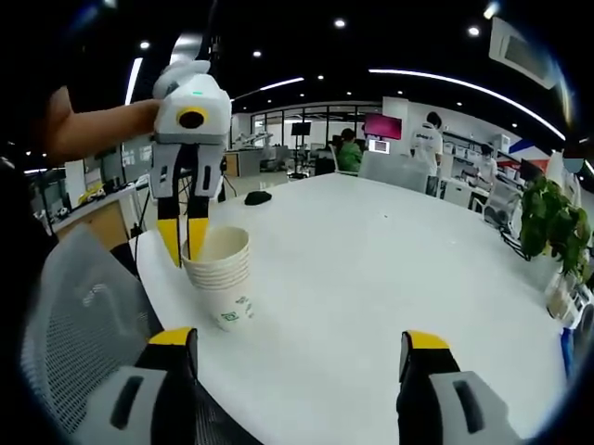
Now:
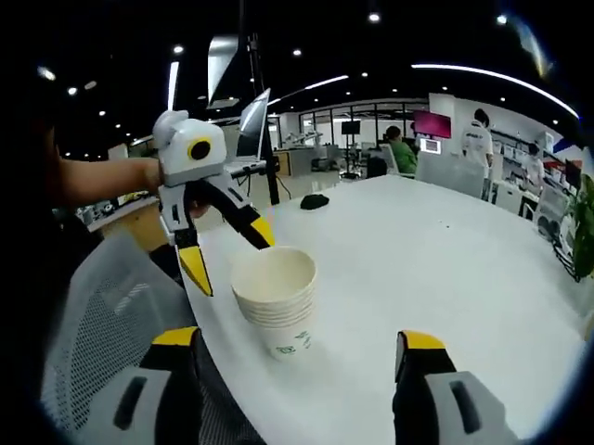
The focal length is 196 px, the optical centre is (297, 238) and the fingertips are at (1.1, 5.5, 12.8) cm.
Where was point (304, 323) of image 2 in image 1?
[242, 286]
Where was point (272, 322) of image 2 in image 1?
[213, 284]
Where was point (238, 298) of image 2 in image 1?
[186, 263]
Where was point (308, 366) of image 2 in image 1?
[254, 336]
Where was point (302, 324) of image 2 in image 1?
[240, 288]
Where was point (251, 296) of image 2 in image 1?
[196, 260]
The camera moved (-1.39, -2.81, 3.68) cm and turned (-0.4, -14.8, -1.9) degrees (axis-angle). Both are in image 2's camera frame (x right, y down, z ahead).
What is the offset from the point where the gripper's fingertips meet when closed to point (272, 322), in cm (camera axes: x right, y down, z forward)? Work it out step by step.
In image 1: (213, 284)
Lens distortion: small
Corrected for the turn = (213, 284) rotated by (0.4, 14.8, 1.9) degrees = (267, 278)
Parallax in y = 278 - 322 = -44 px
Pixels from centre = 278 - 238 = 40 px
Depth = (focal length · move down - pixels from centre · move ahead) / parallax = (196 · (-2.81) - 40 · 3.68) / (-44) = (-550.76 - 147.2) / (-44) = -697.96 / (-44) = 15.9 cm
Right of the camera ≈ -2.2 cm
Down from the camera ≈ 7.3 cm
Offset = (right, down, depth) - fingertips = (-2.2, 7.3, 15.9) - (1.1, 5.5, 12.8) = (-3.3, 1.8, 3.1) cm
Between the fingers? no
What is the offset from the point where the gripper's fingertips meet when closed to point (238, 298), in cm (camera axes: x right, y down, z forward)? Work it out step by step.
In image 1: (186, 263)
Lens distortion: significant, but it mostly cancels in the depth
Corrected for the turn = (186, 263) rotated by (0.4, 14.8, 1.9) degrees = (245, 257)
Parallax in y = 257 - 298 = -41 px
Pixels from centre = 257 - 238 = 19 px
Depth = (focal length · move down - pixels from centre · move ahead) / parallax = (196 · (-2.81) - 19 · 3.68) / (-41) = (-550.76 - 69.92) / (-41) = -620.68 / (-41) = 15.1 cm
Right of the camera ≈ -4.8 cm
Down from the camera ≈ 4.9 cm
Offset = (right, down, depth) - fingertips = (-4.8, 4.9, 15.1) - (1.1, 5.5, 12.8) = (-5.9, -0.6, 2.3) cm
Between the fingers? no
